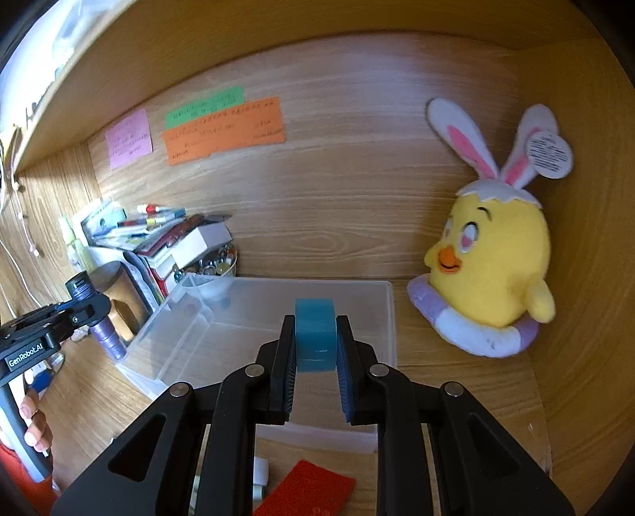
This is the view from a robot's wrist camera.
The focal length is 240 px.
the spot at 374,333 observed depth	27.8 centimeters.
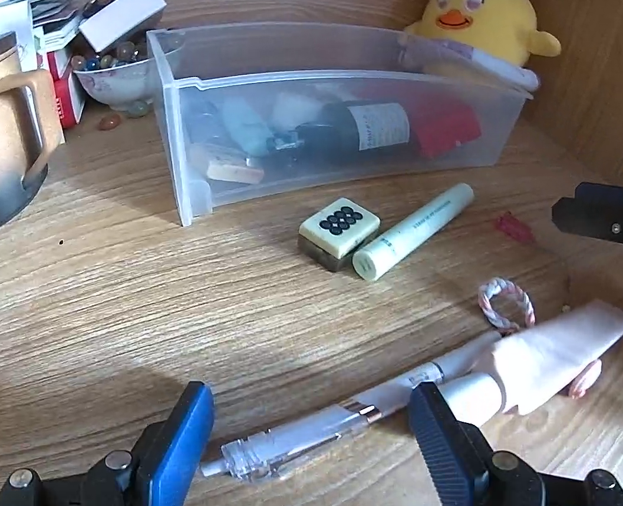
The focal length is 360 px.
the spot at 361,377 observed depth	13.3 centimeters.
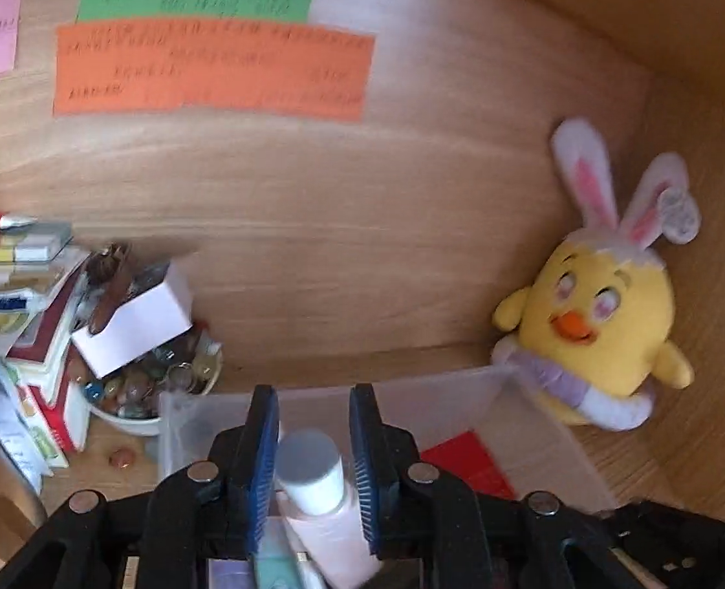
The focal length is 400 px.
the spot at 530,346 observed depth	34.5 centimeters.
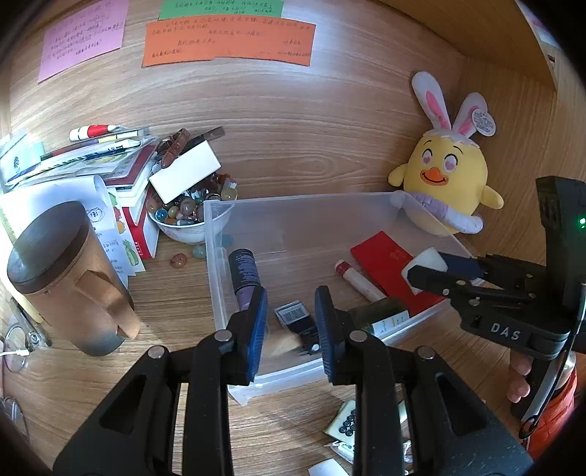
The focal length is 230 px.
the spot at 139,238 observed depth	19.2 centimeters.
